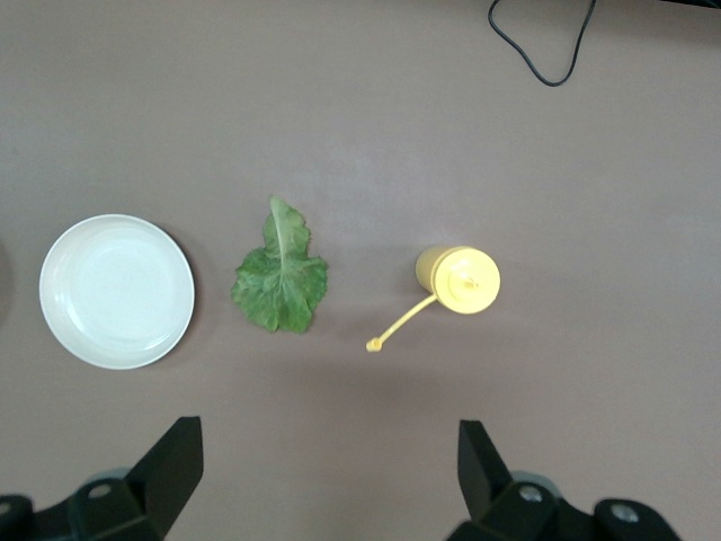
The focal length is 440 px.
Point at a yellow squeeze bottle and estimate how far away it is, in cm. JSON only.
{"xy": [459, 281], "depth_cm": 40.3}
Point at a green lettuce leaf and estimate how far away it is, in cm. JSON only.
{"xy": [279, 281], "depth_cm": 55.5}
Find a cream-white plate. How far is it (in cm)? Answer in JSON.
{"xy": [116, 291], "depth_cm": 56.9}
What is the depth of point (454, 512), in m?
0.596
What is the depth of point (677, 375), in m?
0.581
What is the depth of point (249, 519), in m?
0.598
